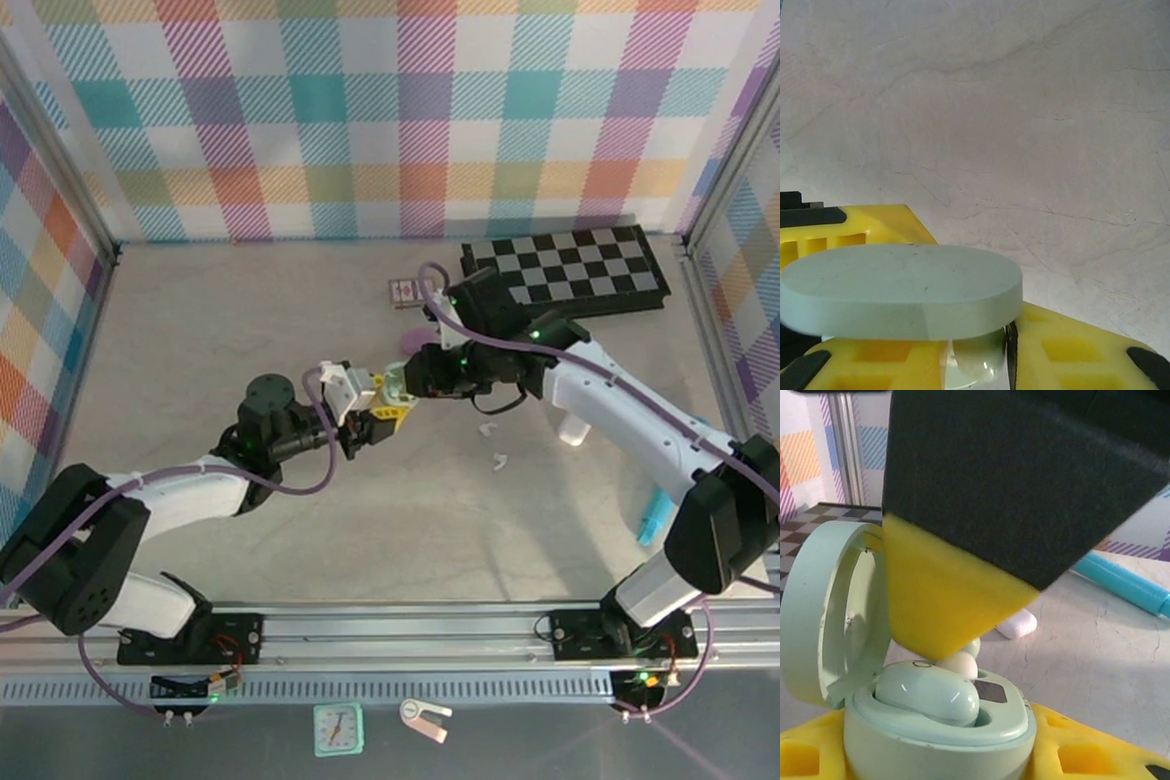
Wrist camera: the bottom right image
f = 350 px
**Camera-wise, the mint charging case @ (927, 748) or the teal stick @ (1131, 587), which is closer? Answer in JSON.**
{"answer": "mint charging case"}

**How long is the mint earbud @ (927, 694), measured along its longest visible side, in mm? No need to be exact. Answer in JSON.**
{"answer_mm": 20}

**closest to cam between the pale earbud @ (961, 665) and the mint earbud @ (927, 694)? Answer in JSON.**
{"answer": "mint earbud"}

